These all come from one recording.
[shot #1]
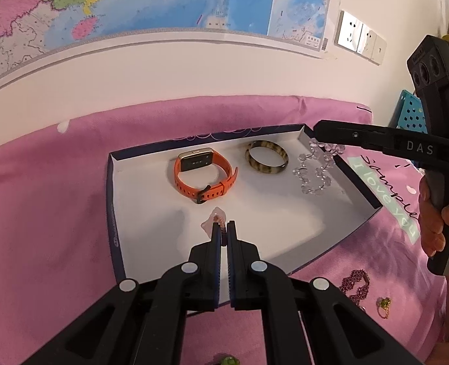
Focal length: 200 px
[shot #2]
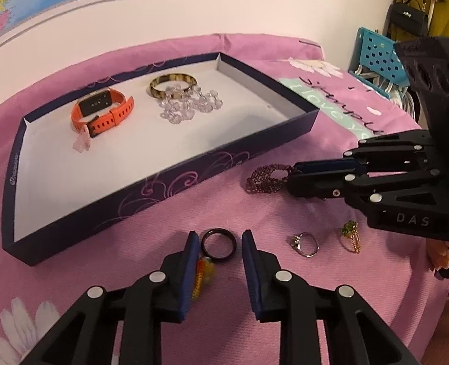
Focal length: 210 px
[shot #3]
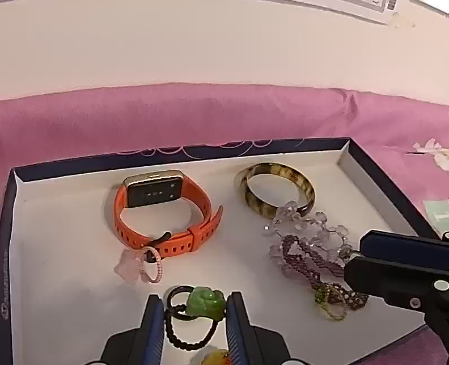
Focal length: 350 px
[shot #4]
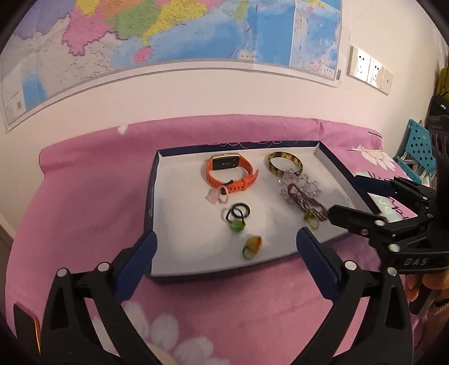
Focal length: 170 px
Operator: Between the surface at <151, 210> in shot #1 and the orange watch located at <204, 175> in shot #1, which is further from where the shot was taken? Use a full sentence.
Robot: Checking the orange watch located at <204, 175> in shot #1 against the surface at <151, 210> in shot #1, the farther from the camera turns out to be the orange watch located at <204, 175> in shot #1.
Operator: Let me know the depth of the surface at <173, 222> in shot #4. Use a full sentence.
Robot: The surface at <173, 222> in shot #4 sits 18.6cm from the camera.
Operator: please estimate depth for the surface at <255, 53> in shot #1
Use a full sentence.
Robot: The photo places the surface at <255, 53> in shot #1 at a depth of 27.7cm.
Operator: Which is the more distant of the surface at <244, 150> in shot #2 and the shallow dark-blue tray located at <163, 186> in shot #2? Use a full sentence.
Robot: Looking at the surface at <244, 150> in shot #2 and the shallow dark-blue tray located at <163, 186> in shot #2, the one further back is the surface at <244, 150> in shot #2.
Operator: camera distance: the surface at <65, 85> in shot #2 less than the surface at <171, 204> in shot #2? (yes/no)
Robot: no
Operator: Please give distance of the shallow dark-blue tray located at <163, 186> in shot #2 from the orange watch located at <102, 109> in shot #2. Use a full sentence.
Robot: The Euclidean distance from the shallow dark-blue tray located at <163, 186> in shot #2 to the orange watch located at <102, 109> in shot #2 measures 15.8cm.
